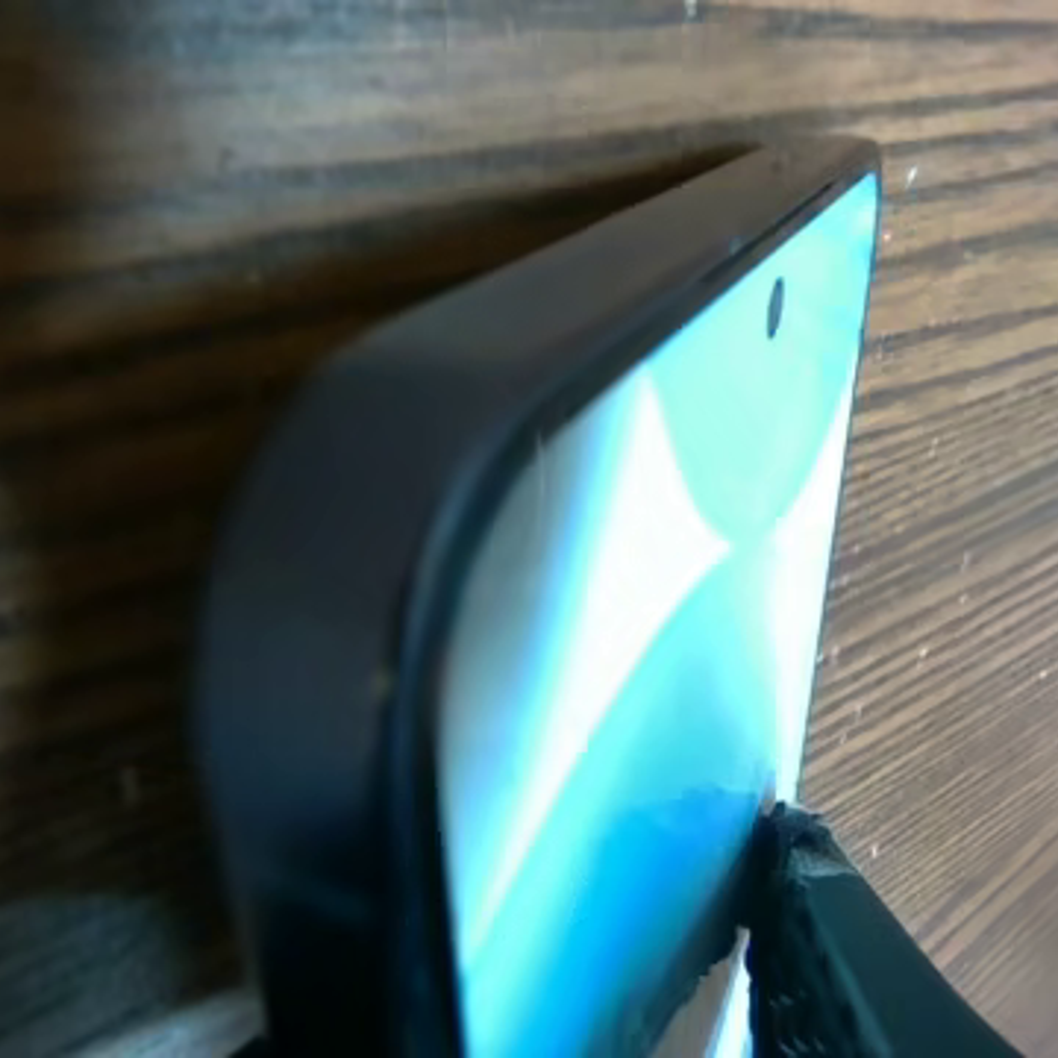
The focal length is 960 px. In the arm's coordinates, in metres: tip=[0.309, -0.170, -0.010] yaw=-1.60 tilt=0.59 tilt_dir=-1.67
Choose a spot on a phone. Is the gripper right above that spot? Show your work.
Phone: pixel (421, 806)
Spot straight below the gripper: (580, 868)
Error right in the image ≈ -0.023 m
Error up in the image ≈ 0.035 m
Image right, in the arm's axes = (cos(yaw), sin(yaw)) = (cos(-1.60), sin(-1.60)) = (-0.029, -1.000)
Image up, in the arm's axes = (-sin(yaw), cos(yaw)) = (1.000, -0.029)
Move = error right × image right + error up × image up = -0.023 × (-0.029, -1.000) + 0.035 × (1.000, -0.029) = (0.036, 0.022) m
Target = tip + move = (0.309, -0.170) + (0.036, 0.022) = (0.345, -0.148) m
Distance to move = √(0.036² + 0.022²) = 0.042 m
Lined up (within 0.02 m)? 0.042 ≥ 0.02, so no
